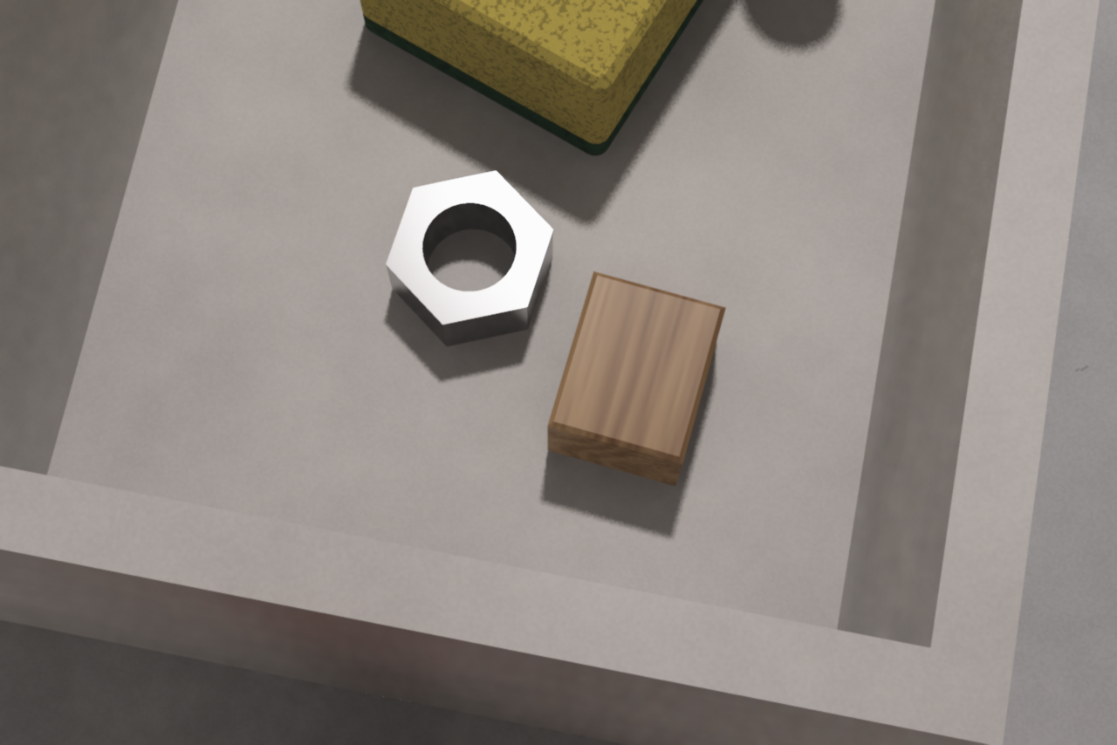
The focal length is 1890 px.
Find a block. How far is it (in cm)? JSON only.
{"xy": [633, 379], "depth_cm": 39.5}
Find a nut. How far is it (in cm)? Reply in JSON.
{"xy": [451, 216], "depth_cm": 41.9}
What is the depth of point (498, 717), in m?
0.40
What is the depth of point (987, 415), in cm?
29.7
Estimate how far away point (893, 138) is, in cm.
43.6
